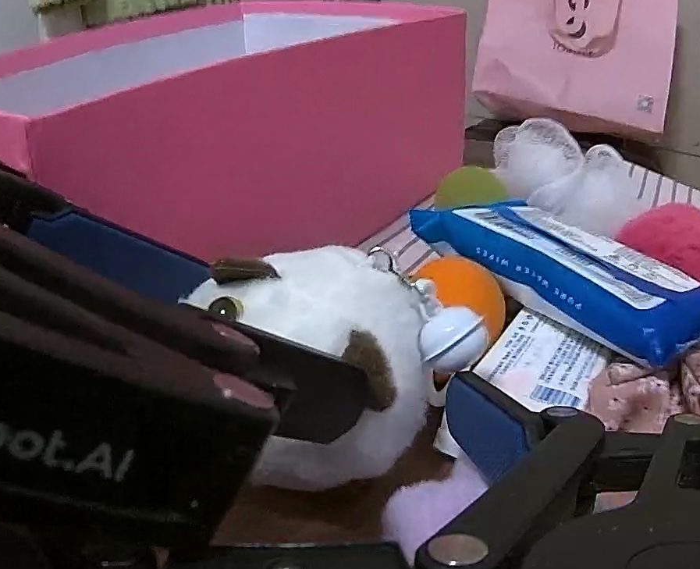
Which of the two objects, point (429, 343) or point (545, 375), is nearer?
point (429, 343)

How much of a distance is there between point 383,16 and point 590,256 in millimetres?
236

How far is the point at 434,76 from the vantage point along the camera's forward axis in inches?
12.68

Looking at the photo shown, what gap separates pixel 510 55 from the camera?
33.14 inches

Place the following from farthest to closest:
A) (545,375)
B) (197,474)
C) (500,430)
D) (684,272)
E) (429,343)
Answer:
1. (684,272)
2. (545,375)
3. (429,343)
4. (500,430)
5. (197,474)

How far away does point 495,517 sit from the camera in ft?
0.226

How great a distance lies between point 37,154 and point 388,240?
198mm

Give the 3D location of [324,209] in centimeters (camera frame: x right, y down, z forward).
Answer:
(-1.2, -3.5, 27.2)

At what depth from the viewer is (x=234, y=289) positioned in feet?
0.481

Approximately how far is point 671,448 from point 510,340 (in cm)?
12.2

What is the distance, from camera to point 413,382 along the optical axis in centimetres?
14.8

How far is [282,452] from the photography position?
0.450 feet

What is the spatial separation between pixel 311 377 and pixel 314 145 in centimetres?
15.3

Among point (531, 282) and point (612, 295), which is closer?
point (612, 295)

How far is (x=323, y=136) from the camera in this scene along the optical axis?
0.831 feet

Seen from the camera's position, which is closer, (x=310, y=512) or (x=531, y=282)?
(x=310, y=512)

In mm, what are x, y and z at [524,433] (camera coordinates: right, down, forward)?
(32, 27, 99)

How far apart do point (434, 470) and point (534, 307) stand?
7.3 centimetres

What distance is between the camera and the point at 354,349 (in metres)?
0.138

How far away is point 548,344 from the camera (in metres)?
0.199

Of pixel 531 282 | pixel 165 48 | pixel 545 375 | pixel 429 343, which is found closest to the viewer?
pixel 429 343

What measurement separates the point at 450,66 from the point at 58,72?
0.253m

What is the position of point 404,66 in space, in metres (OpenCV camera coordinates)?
(0.031, -0.114, 0.292)
